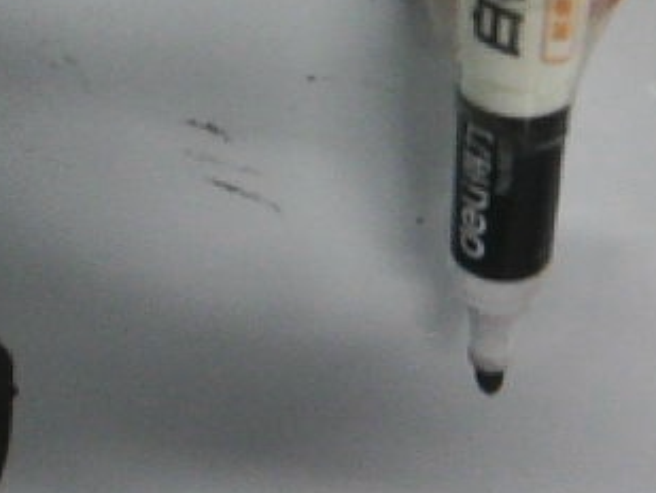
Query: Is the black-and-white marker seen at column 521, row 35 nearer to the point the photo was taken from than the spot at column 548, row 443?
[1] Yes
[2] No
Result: [1]
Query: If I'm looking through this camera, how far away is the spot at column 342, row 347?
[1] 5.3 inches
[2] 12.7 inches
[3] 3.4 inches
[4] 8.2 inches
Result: [4]
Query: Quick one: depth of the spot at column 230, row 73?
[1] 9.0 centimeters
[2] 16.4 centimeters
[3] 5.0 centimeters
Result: [2]
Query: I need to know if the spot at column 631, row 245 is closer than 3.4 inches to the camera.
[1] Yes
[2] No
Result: [2]
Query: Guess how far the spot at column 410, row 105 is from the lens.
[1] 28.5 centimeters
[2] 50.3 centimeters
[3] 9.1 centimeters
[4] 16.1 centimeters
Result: [4]
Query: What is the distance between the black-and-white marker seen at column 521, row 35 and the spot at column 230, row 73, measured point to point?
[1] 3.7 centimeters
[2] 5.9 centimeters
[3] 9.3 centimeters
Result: [2]
